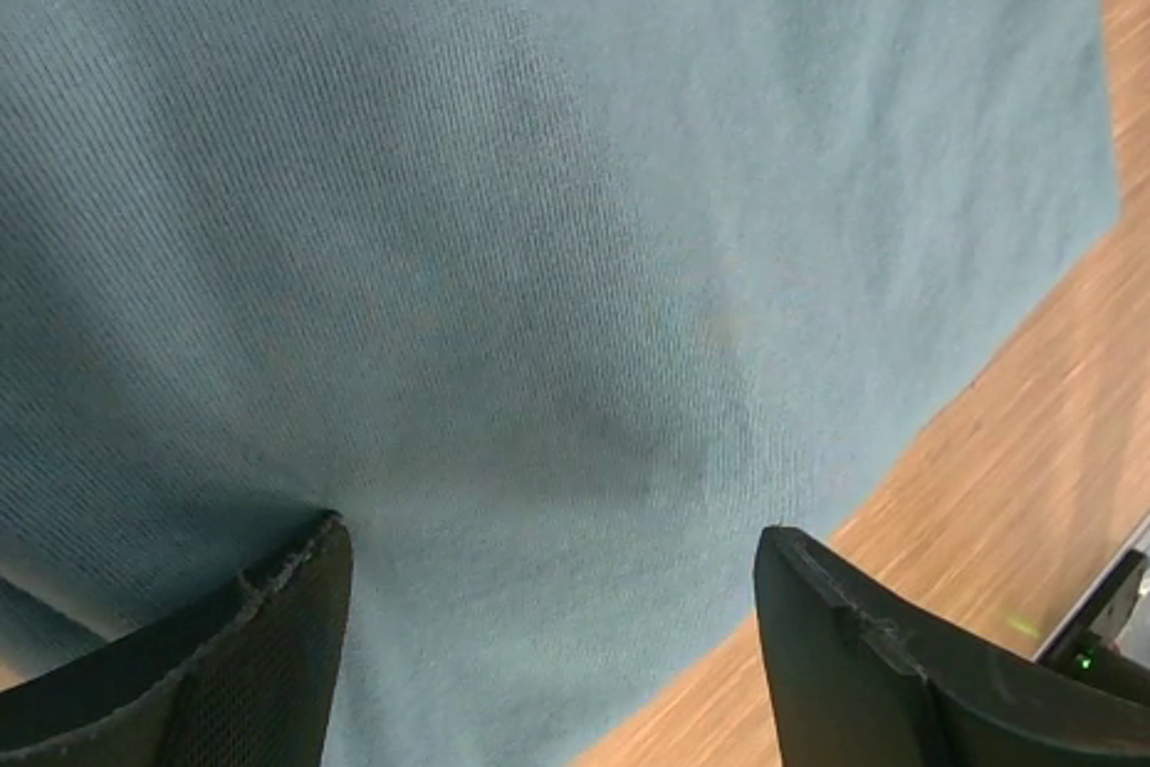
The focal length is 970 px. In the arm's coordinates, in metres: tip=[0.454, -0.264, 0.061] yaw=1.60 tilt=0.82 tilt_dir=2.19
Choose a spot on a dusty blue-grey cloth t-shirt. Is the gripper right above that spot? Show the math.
Dusty blue-grey cloth t-shirt: pixel (532, 194)
Going straight down, the gripper lands at: (470, 480)
Gap right in the image ≈ 0.012 m
Gap up in the image ≈ 0.047 m
Image right, in the arm's axes = (cos(yaw), sin(yaw)) = (cos(1.60), sin(1.60)) = (-0.029, 1.000)
Image up, in the arm's axes = (-sin(yaw), cos(yaw)) = (-1.000, -0.029)
Move = gap right × image right + gap up × image up = 0.012 × (-0.029, 1.000) + 0.047 × (-1.000, -0.029) = (-0.047, 0.011) m
New position = tip + move = (0.454, -0.264) + (-0.047, 0.011) = (0.407, -0.253) m
Distance to move = √((-0.047)² + 0.011²) = 0.048 m
Lined up (within 0.02 m)? 0.048 ≥ 0.02, so no
